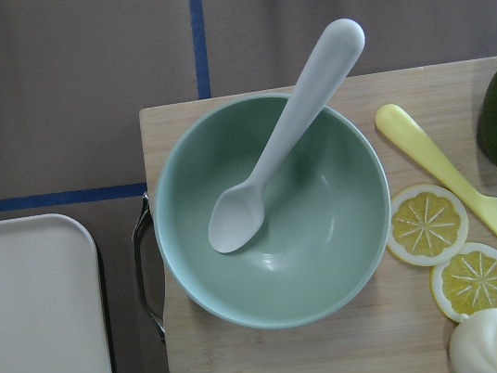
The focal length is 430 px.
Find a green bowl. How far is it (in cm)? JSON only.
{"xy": [316, 250], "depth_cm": 28.9}
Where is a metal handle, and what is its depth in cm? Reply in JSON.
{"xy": [146, 220], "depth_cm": 34.2}
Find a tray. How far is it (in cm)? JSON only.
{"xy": [21, 370], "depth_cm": 35.2}
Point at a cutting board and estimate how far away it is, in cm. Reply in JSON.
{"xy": [378, 352], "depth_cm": 31.3}
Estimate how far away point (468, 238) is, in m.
0.305
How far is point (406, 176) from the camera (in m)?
0.311
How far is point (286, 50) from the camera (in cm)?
33.3
